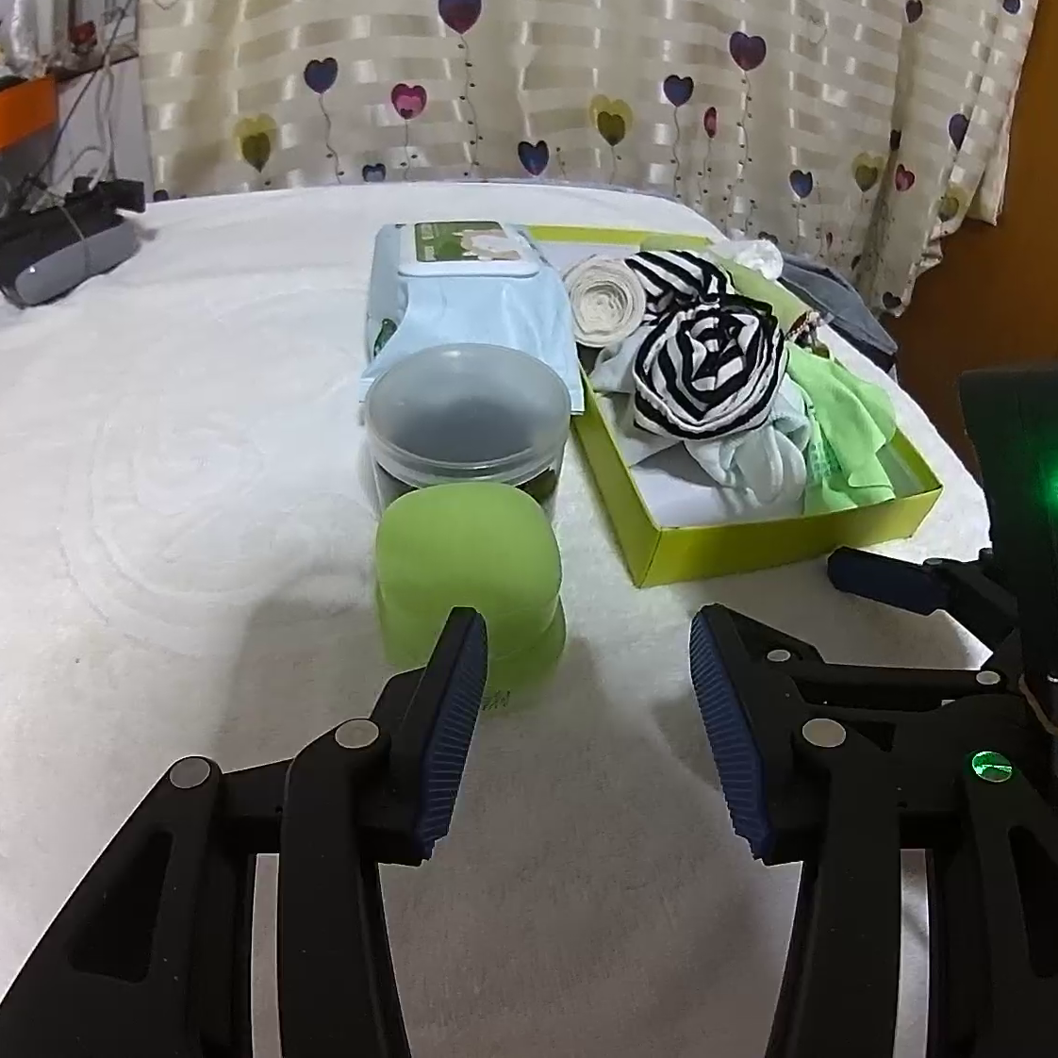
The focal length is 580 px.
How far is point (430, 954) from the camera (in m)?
0.112
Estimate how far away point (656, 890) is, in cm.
13.6
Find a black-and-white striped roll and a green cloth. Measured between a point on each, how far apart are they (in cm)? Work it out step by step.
Black-and-white striped roll: pixel (708, 366), depth ≈ 22.3 cm
Green cloth: pixel (850, 413), depth ≈ 25.3 cm
Difference in the image plane ≈ 7.7 cm
Depth difference = 25.3 - 22.3 = 3.0 cm
Straight-line distance = √(difference in the image plane² + depth difference²) = √(7.7² + 3.0²) = 8.3 cm
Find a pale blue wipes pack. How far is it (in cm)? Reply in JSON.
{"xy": [446, 281], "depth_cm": 23.3}
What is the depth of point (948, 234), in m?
0.834
